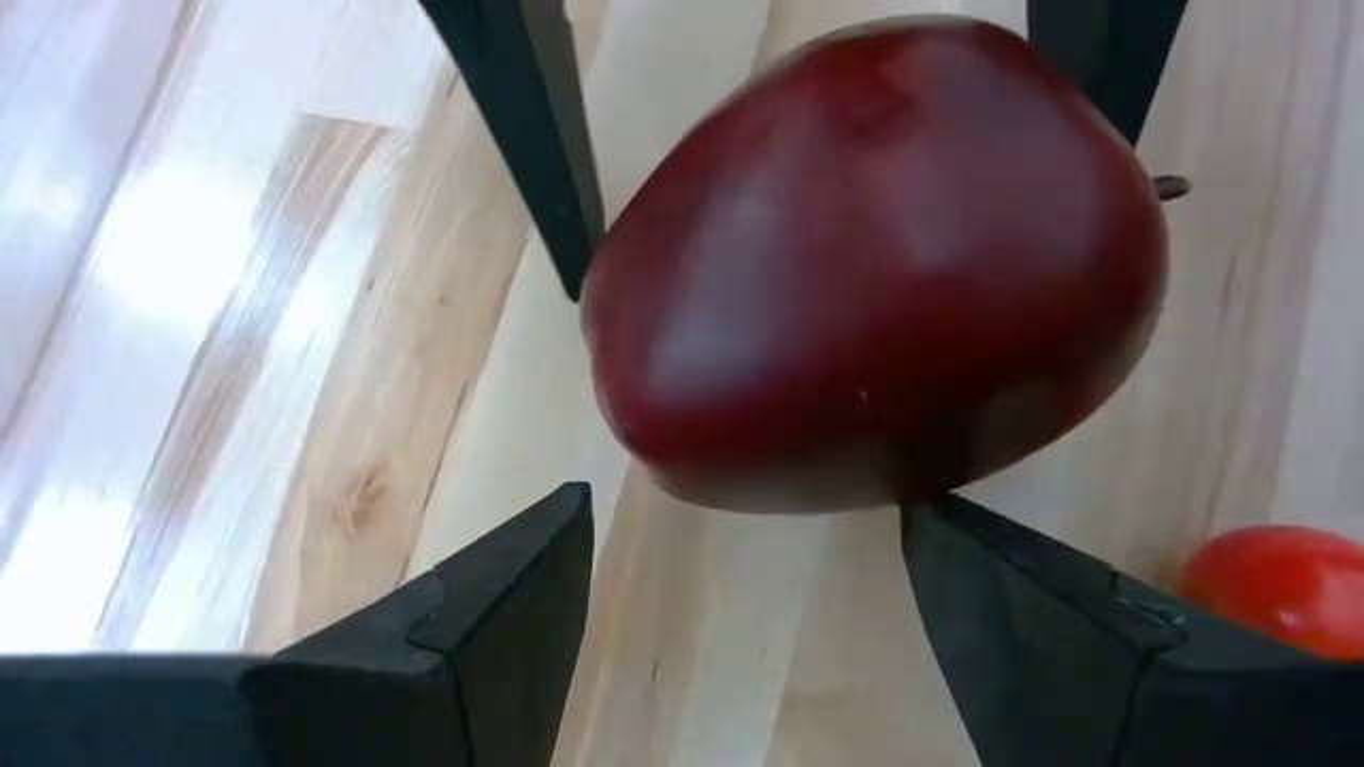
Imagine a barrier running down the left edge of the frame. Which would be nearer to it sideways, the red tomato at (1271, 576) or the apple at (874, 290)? The apple
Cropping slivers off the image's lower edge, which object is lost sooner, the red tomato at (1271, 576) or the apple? The red tomato
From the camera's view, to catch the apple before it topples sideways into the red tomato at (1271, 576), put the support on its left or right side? Right
